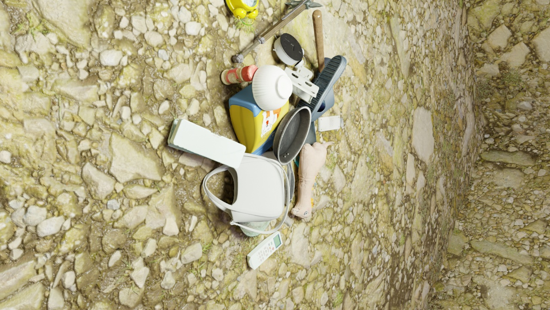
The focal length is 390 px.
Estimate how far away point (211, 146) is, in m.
0.949
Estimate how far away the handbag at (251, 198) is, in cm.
105.3
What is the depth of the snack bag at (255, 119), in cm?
112.3
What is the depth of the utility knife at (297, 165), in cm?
137.2
